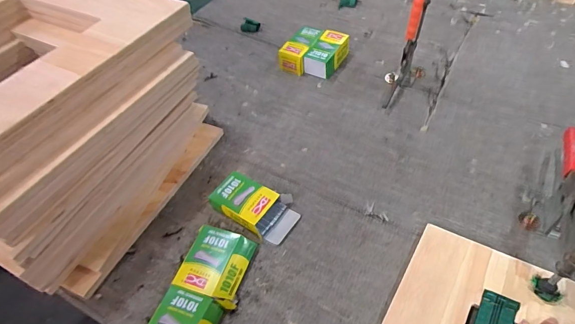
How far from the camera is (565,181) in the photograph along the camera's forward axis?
575mm

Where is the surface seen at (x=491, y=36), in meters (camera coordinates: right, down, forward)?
(0.521, -0.319, 0.933)

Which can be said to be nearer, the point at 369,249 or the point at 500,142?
the point at 369,249

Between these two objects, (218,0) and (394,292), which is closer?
(394,292)

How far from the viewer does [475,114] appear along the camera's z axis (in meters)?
0.773

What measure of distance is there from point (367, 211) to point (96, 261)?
47.0 centimetres

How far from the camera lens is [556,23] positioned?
938 millimetres

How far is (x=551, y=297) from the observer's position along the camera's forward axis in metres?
0.503

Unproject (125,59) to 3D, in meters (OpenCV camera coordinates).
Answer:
(-0.241, -0.152, 0.559)

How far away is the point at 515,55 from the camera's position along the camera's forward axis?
0.877m

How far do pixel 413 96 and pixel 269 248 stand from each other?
0.475 metres

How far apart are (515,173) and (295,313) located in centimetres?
48.0

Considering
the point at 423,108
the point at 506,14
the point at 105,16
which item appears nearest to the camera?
the point at 105,16

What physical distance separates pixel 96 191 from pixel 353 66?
63.6cm

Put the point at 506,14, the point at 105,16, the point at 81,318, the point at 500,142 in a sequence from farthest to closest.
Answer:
the point at 81,318, the point at 506,14, the point at 500,142, the point at 105,16

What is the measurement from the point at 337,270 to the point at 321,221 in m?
0.093

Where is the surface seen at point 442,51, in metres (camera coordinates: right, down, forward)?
(0.386, -0.275, 0.912)

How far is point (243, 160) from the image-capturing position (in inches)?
29.66

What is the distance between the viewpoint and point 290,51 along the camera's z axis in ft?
2.930

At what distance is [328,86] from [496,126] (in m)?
0.369

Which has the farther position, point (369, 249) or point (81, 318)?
point (81, 318)

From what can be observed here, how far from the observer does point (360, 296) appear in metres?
0.557

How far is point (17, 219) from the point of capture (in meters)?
0.473
